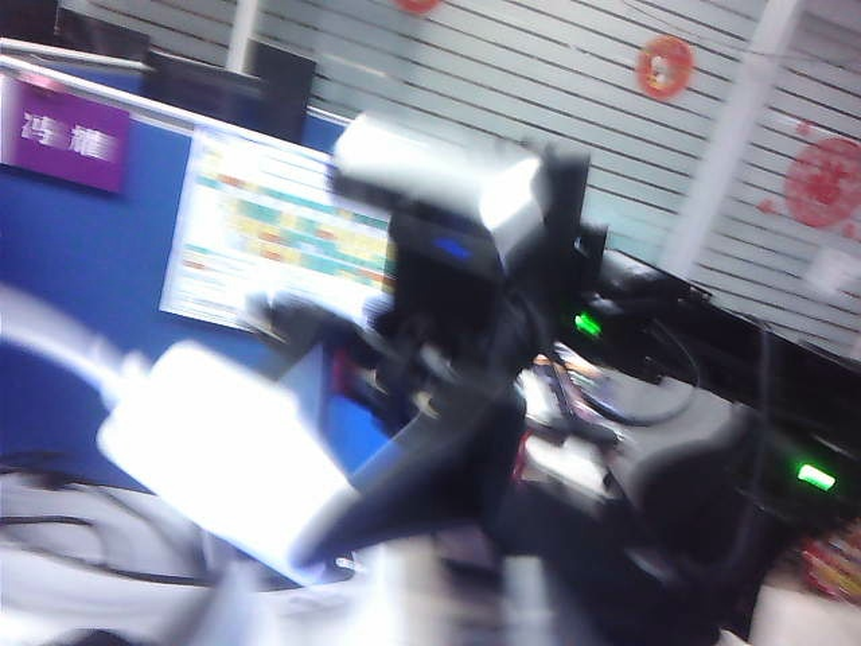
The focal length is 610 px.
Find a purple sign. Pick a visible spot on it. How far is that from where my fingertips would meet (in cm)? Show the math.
Where the fingertips would meet: pixel (382, 569), depth ≈ 9.5 cm
Purple sign: pixel (63, 135), depth ≈ 56.4 cm
Ahead = object depth - fingertip depth = 56.4 - 9.5 = 46.9 cm
Right of the fingertips ≈ -33.8 cm
Down from the fingertips ≈ -21.2 cm
Distance = sqrt(ahead^2 + right^2 + down^2) = sqrt(46.9^2 + (-33.8)^2 + (-21.2)^2) = 61.6 cm
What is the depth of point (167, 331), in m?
0.639
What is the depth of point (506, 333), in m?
0.230
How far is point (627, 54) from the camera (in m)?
1.488
